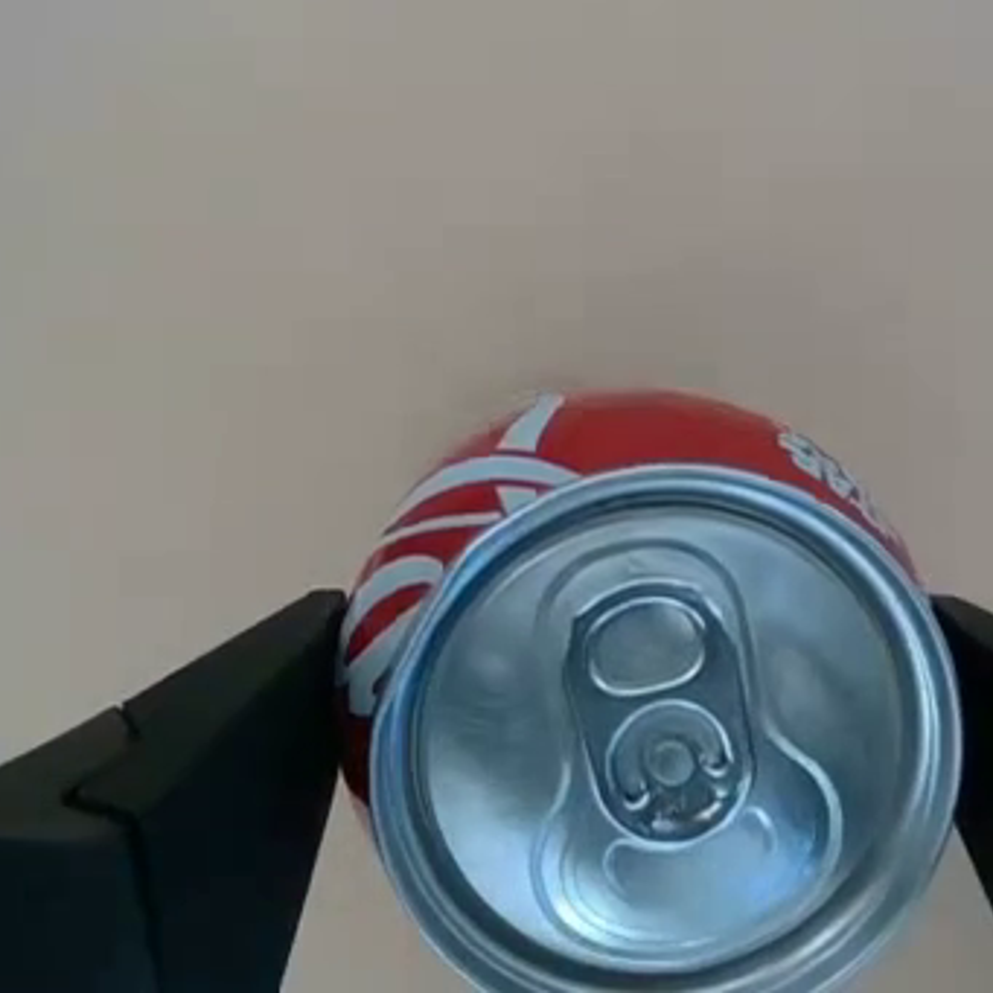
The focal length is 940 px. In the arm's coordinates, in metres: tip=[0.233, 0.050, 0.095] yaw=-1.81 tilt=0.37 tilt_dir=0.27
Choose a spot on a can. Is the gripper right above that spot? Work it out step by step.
Can: pixel (647, 688)
Spot straight below the gripper: (635, 639)
Offset right in the image: about 0.003 m
Offset up in the image: about 0.001 m
Image right, in the arm's axes = (cos(yaw), sin(yaw)) = (cos(-1.81), sin(-1.81)) = (-0.237, -0.972)
Image up, in the arm's axes = (-sin(yaw), cos(yaw)) = (0.972, -0.237)
Move = offset right * image right + offset up * image up = 0.003 * (-0.237, -0.972) + 0.001 * (0.972, -0.237) = (0.000, -0.003) m
Goal = tip + move = (0.233, 0.050) + (0.000, -0.003) = (0.233, 0.047) m
Length of the move = sqrt(0.000^2 + (-0.003)^2) = 0.003 m
Lined up (within 0.02 m)? 0.003 < 0.02, so yes
